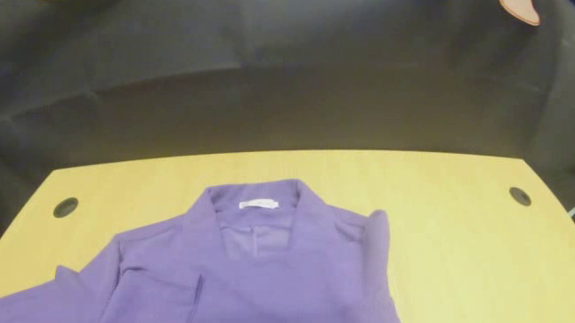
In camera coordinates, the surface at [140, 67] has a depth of 42.4 cm.
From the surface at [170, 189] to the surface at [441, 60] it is 53.6 cm.
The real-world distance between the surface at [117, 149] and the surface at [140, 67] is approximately 21.0 cm.
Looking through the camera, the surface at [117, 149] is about 52.0 cm away.
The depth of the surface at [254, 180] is 46.2 cm.
